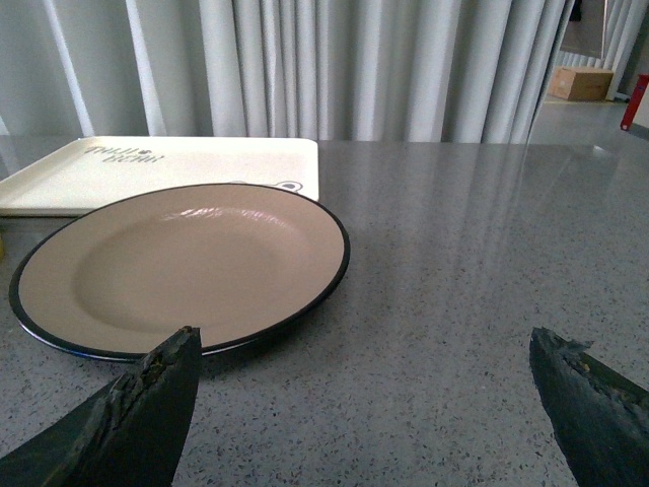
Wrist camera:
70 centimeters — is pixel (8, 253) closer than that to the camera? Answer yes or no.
Yes
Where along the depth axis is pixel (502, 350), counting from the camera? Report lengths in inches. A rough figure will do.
11 inches
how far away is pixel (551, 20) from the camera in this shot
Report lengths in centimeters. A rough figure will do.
61 centimeters
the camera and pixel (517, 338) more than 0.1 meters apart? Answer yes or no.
Yes
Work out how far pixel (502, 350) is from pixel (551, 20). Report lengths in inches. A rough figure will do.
23 inches
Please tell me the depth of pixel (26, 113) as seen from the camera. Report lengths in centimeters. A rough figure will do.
70 centimeters
